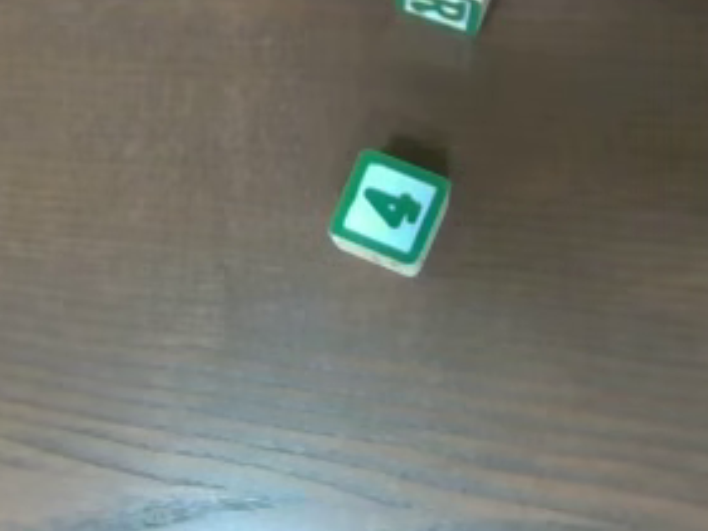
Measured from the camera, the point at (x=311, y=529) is twenty-seven centimetres away.
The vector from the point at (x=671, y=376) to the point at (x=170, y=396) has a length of seventeen centimetres.
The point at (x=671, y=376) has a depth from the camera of twenty-seven centimetres.
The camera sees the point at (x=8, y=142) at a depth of thirty centimetres.
